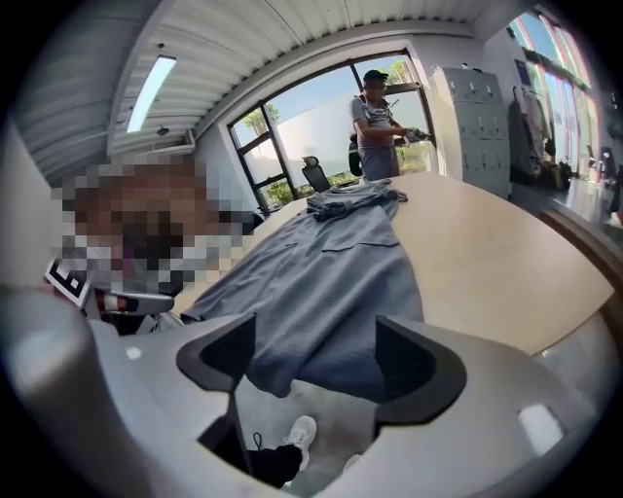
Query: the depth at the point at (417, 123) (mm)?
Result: about 1587 millimetres
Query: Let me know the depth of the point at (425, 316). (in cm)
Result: about 13 centimetres
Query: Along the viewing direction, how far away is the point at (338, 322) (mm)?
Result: about 152 millimetres
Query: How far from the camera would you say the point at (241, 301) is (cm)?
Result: about 24 centimetres
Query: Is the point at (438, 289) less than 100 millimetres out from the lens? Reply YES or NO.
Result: NO
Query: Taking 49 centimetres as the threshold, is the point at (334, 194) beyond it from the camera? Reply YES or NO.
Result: YES
